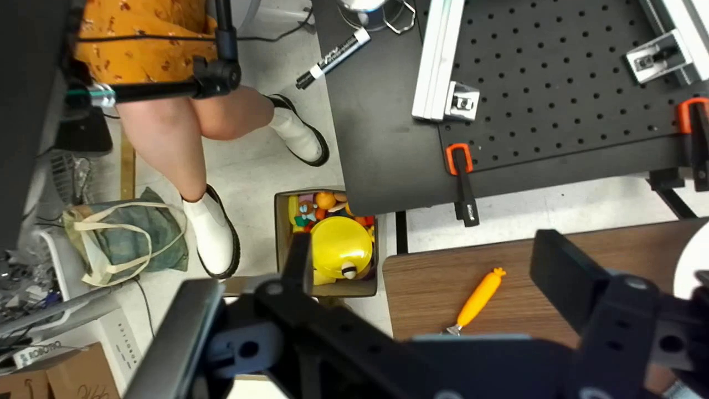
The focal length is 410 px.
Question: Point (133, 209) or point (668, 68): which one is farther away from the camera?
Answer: It would be point (133, 209).

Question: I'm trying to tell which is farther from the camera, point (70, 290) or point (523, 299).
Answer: That would be point (70, 290).

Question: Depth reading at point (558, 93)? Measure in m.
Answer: Maybe 0.51 m.

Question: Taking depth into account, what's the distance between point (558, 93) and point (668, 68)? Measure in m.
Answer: About 0.11 m apart.

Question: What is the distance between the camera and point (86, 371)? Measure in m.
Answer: Roughly 1.37 m from the viewpoint.

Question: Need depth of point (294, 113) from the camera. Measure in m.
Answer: Its depth is about 1.29 m.

